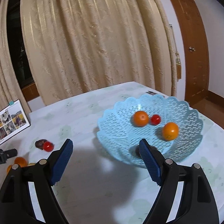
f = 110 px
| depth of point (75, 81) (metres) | 0.743 |
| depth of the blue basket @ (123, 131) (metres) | 0.245 |
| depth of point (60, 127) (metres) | 0.333 |
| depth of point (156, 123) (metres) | 0.238 |
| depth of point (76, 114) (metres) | 0.385 |
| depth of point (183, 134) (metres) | 0.182 |
